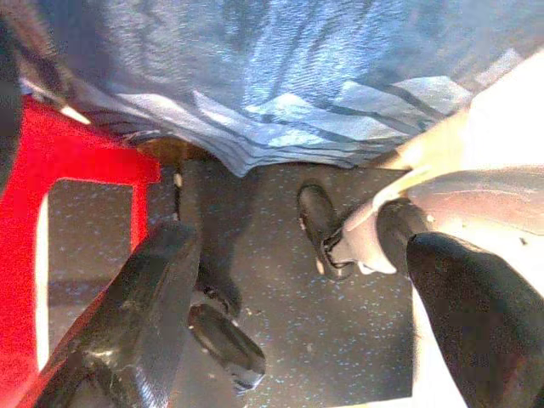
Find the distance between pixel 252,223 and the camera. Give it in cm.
66.9 cm

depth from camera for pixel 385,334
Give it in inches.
28.2 in

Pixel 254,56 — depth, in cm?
22.9 cm

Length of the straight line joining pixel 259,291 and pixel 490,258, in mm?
619 mm

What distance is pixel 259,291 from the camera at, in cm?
67.2 cm

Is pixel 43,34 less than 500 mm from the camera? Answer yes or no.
yes

